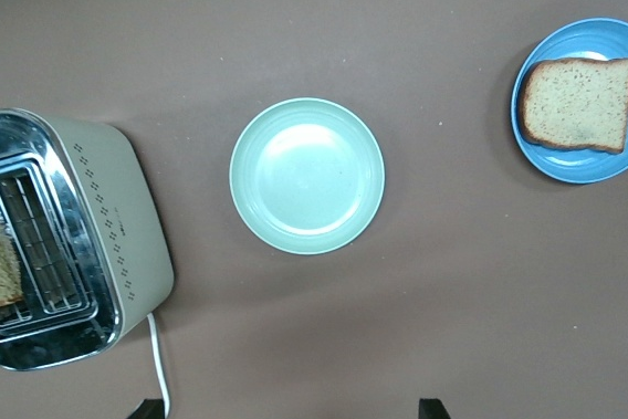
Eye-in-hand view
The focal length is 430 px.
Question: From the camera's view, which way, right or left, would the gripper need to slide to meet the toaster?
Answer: left

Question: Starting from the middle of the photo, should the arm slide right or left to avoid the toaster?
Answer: right

